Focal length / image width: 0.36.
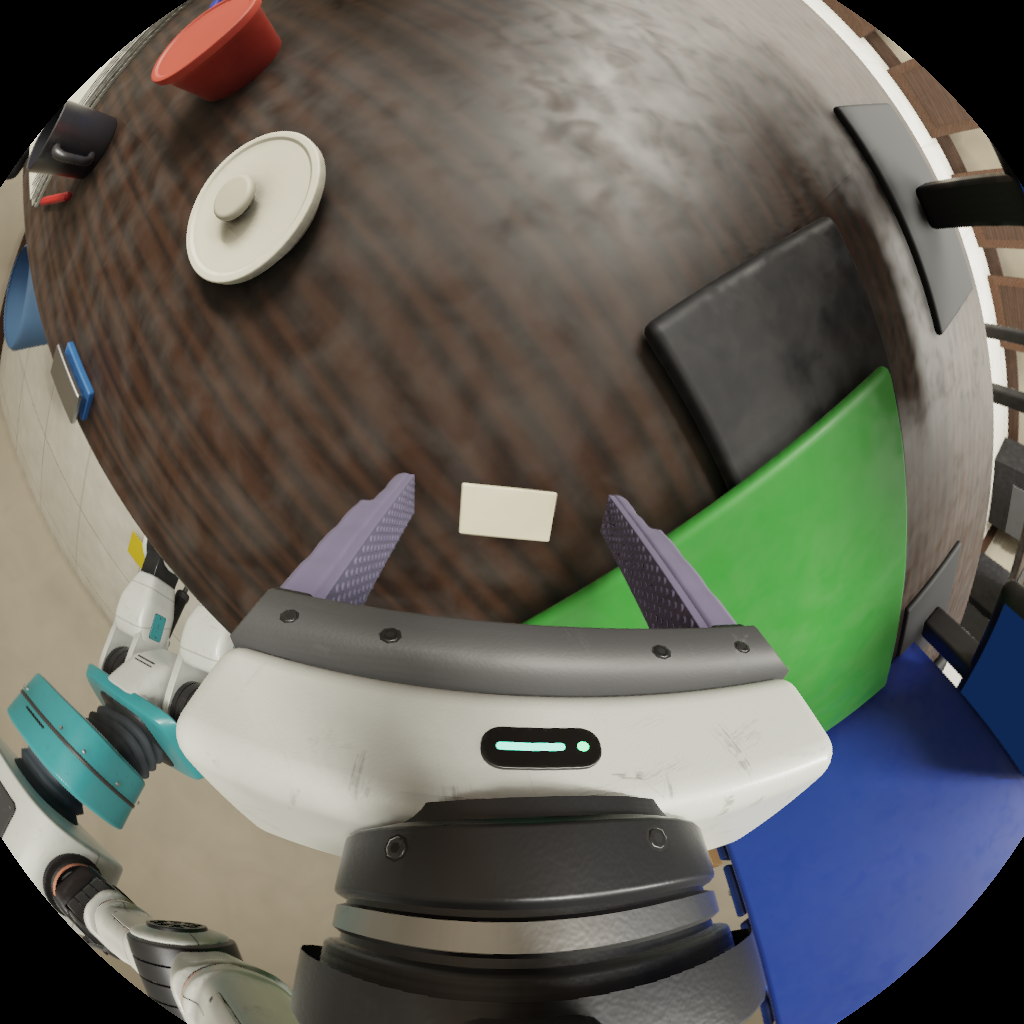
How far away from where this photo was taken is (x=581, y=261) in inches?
6.86

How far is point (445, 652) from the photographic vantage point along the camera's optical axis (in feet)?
0.221

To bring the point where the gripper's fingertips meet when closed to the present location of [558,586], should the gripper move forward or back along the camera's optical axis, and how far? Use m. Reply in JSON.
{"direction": "forward", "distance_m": 0.050}

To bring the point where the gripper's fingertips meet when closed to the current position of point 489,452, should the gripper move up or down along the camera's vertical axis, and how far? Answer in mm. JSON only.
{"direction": "up", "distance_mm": 31}

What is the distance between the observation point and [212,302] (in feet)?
0.549

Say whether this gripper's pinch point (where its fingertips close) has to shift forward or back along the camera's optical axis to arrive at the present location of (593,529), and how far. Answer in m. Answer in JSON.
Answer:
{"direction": "forward", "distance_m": 0.032}

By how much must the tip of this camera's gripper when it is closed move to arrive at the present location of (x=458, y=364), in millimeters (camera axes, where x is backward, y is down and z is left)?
(10, -80, 30)

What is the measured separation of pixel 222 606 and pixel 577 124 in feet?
1.584

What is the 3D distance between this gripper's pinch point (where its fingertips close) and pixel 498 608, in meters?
0.095

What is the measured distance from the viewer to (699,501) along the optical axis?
23.4 cm

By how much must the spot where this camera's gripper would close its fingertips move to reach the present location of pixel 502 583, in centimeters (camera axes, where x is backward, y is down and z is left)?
(-4.8, 5.6, 0.6)

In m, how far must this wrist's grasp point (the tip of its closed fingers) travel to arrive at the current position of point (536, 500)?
0.026

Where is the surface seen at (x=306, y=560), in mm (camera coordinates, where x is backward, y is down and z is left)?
(-106, 16, 68)

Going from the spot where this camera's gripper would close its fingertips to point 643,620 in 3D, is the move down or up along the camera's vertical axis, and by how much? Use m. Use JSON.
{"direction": "down", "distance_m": 0.082}

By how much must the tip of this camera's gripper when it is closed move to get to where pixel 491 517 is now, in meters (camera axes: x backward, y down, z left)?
(-0.024, 0.008, 0.012)

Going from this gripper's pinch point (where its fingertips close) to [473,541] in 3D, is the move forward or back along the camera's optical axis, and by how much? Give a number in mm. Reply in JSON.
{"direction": "forward", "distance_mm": 34}

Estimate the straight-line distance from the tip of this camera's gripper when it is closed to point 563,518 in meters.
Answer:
0.046

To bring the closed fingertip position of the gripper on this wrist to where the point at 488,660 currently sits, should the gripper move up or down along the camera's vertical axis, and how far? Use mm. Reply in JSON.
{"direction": "down", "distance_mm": 34}

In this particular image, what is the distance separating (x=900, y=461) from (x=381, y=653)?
1.232 ft

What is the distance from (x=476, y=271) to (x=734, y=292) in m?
0.154
